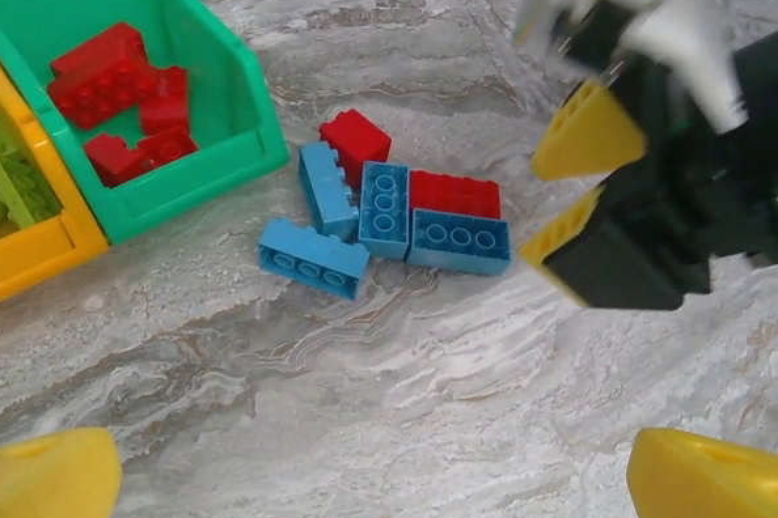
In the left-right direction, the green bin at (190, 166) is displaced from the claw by 10.7 cm left.
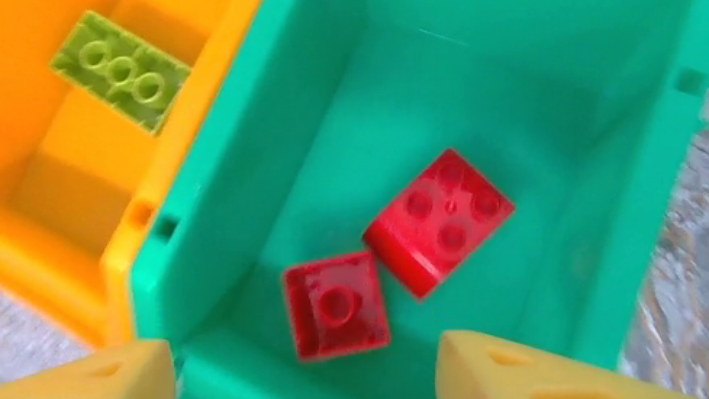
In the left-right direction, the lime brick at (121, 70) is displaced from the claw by 7.8 cm left.
